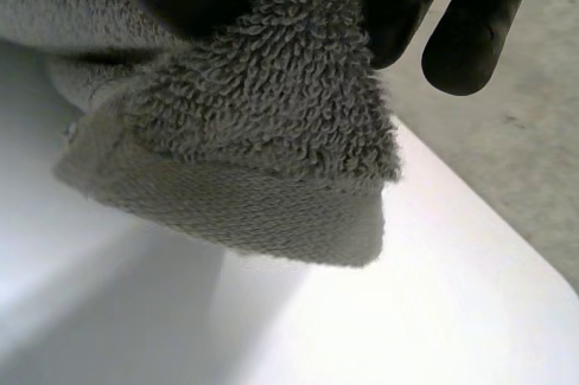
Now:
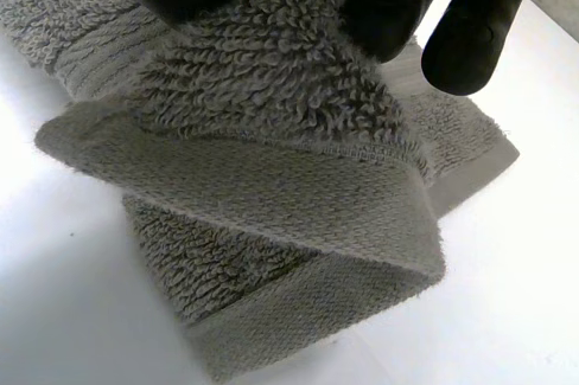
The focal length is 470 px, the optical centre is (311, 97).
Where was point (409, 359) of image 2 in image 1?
out of view
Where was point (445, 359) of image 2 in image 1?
out of view
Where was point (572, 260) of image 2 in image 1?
[329, 318]
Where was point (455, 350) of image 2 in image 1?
out of view
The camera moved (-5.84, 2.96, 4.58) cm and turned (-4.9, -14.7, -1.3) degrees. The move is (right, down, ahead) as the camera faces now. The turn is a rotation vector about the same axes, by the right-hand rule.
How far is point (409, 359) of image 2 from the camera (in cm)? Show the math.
Match in image 1: out of view, so can't triangulate
Depth ≈ 17.4 cm
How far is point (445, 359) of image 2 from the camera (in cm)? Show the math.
Match in image 1: out of view, so can't triangulate
Depth ≈ 18.0 cm
